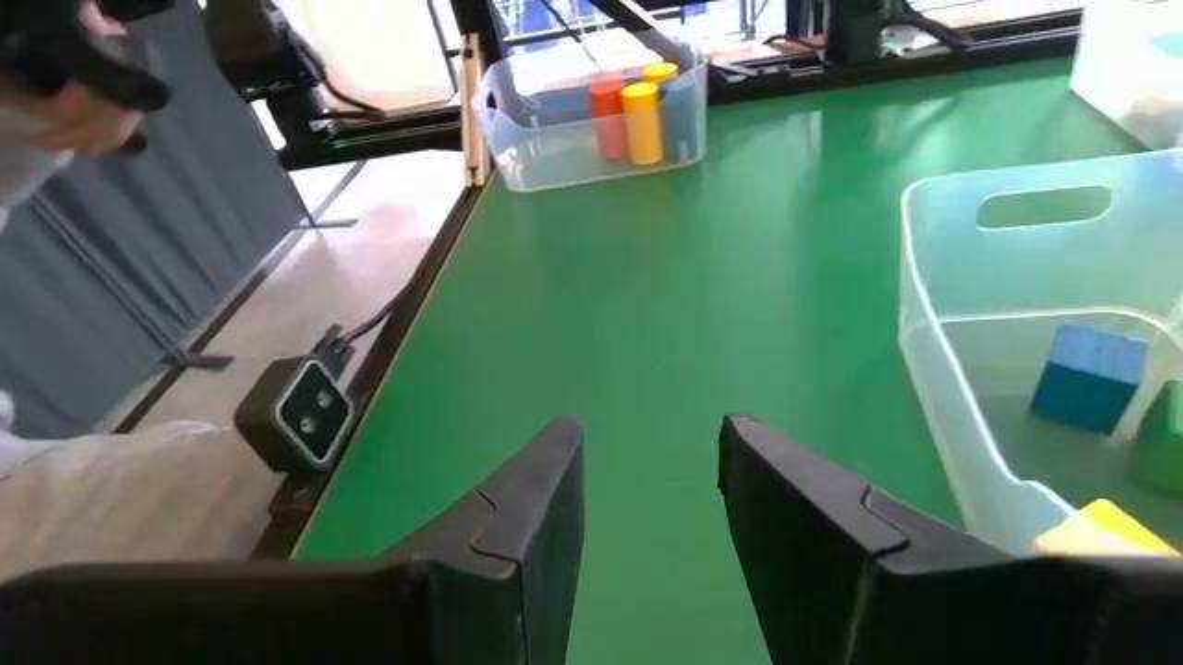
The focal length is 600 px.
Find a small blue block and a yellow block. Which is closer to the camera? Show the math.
Small blue block: pixel (1091, 379), depth ≈ 23.7 cm
Yellow block: pixel (658, 72), depth ≈ 51.2 cm
Depths: 23.7 < 51.2
Answer: small blue block
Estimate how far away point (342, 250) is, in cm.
237.2
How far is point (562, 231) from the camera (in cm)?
47.0
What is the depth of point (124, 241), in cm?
183.8
